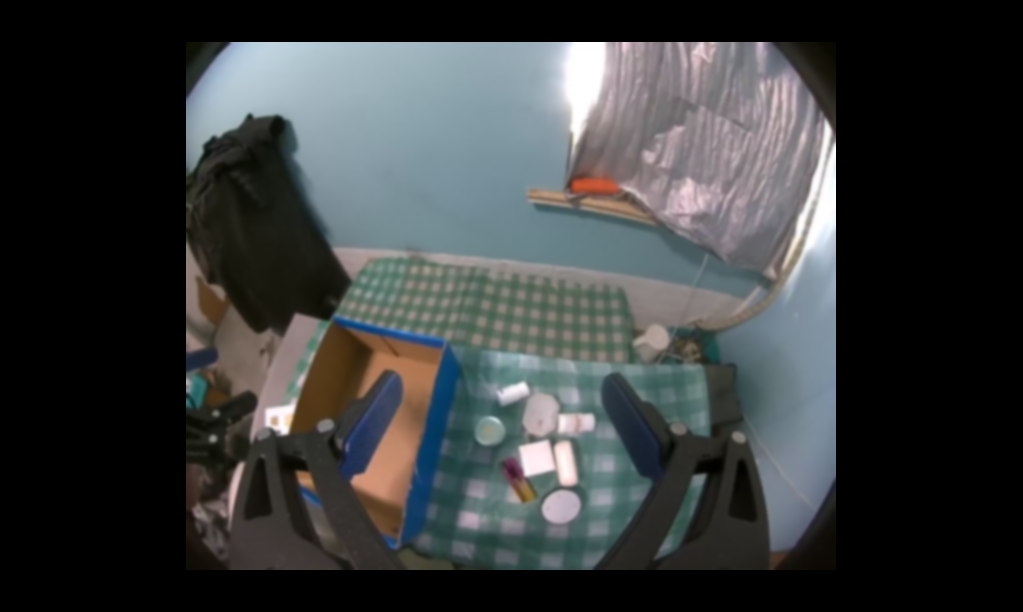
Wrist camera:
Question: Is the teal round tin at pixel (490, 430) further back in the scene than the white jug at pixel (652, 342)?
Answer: No

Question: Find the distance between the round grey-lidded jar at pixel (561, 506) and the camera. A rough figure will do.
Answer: 26 cm

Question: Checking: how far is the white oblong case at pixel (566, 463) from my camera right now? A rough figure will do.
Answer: 30 cm

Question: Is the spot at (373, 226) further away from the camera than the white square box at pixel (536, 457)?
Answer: Yes

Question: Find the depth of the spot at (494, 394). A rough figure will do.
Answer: 40 cm

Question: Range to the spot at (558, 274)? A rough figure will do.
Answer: 95 cm

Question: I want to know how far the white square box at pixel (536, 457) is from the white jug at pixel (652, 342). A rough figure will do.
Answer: 83 cm

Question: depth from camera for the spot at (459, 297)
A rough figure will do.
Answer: 92 cm

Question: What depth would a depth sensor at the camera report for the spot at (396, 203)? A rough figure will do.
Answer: 81 cm

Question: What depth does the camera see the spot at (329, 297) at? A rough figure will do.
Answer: 112 cm

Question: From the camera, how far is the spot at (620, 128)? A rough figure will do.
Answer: 50 cm

